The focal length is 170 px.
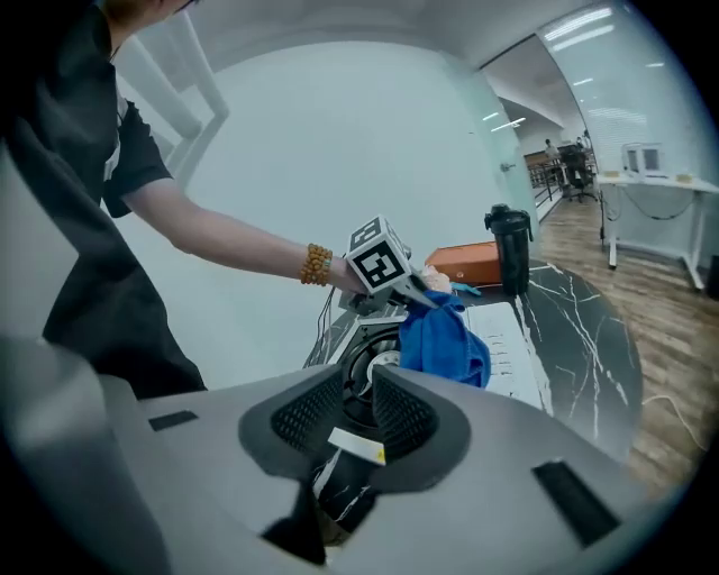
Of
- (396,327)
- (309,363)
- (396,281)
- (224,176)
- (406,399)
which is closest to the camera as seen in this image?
(406,399)

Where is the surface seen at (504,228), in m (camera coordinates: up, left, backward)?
(0.119, -0.310, -0.288)

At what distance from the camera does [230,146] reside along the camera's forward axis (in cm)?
66.4

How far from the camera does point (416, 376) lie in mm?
85

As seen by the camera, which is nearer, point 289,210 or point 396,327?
point 396,327

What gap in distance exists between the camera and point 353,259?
0.735ft

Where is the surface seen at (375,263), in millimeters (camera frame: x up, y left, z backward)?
(27, -21, -219)

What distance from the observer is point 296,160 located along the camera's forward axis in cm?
76.2

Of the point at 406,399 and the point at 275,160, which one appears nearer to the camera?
the point at 406,399

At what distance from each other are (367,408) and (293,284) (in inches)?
29.39

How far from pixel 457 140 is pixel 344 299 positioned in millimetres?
1673

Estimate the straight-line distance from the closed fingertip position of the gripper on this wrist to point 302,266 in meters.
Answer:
0.188

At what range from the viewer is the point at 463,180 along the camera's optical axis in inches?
44.51

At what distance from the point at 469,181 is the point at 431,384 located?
5.455ft

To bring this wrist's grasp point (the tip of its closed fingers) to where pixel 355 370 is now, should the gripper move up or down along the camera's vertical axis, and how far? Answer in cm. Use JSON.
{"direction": "down", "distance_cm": 9.9}

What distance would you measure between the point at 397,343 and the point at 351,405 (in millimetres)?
133

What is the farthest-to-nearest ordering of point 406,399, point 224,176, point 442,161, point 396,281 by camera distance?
1. point 442,161
2. point 224,176
3. point 396,281
4. point 406,399

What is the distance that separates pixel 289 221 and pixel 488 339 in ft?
3.013

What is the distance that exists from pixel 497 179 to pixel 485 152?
286mm

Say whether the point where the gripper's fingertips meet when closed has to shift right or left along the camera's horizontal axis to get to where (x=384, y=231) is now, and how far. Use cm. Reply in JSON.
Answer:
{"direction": "right", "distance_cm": 3.8}

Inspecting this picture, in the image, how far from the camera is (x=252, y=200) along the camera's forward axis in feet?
2.474

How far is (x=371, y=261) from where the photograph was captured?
219 mm

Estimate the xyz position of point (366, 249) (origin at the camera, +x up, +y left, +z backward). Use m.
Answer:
(0.044, -0.009, -0.214)

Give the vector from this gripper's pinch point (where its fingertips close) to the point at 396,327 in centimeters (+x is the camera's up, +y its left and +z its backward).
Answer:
(-3.3, -7.9, -22.1)

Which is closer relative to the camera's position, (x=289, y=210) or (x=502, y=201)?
(x=289, y=210)

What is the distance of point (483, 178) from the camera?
1.199 m

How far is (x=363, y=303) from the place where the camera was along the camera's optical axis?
281 millimetres
